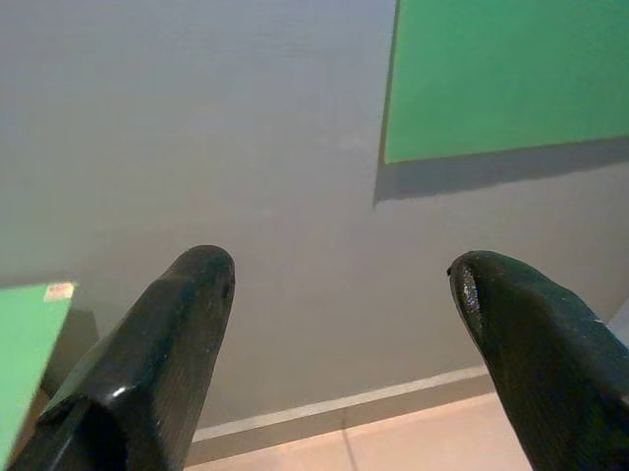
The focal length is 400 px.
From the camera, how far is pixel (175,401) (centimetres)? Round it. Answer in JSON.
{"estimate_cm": 6}
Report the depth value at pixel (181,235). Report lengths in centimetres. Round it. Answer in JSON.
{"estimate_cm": 47}
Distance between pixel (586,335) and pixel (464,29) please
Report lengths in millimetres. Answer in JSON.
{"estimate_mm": 396}
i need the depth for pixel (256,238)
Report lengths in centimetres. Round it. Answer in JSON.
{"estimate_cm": 50}
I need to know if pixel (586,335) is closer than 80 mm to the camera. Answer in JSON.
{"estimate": true}
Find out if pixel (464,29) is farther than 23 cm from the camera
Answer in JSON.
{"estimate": true}
